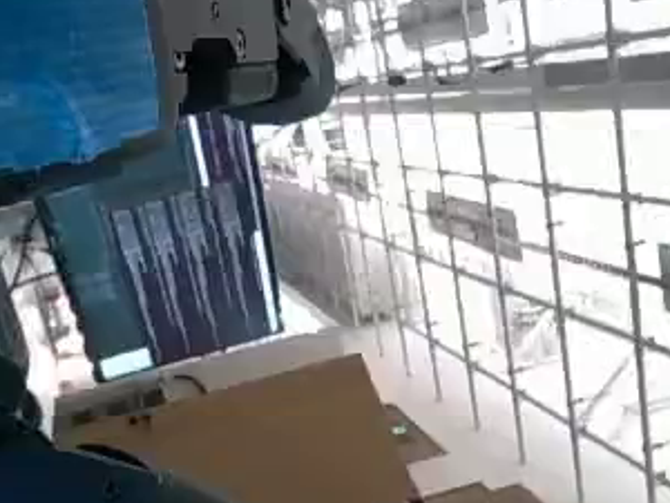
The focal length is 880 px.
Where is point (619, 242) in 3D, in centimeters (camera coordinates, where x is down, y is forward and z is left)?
(-2.2, 360.1, -107.5)

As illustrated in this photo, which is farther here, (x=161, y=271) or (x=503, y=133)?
(x=503, y=133)

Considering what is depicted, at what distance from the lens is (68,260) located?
1228 millimetres

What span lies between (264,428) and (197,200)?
7.168 ft

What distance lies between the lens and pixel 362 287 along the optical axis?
212.68 inches

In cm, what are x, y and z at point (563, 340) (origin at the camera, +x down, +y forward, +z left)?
(38.9, 389.1, -95.4)

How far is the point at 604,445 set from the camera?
378.3 cm

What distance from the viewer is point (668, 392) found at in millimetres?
3513

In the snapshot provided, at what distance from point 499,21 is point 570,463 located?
195.8 cm

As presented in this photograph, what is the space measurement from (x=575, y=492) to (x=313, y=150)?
8.737 feet

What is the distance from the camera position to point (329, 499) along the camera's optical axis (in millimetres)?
3218

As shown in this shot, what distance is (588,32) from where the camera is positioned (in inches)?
138.23

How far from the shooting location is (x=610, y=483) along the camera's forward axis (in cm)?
379.2

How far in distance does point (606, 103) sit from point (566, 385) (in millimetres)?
1199

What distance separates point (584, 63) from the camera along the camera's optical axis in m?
3.546

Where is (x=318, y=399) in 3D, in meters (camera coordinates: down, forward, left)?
(0.573, 3.396, 0.068)

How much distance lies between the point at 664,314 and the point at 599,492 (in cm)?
87.2

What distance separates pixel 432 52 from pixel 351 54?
26.83 inches

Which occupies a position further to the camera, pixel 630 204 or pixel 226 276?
pixel 630 204

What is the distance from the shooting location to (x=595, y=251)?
374.5cm
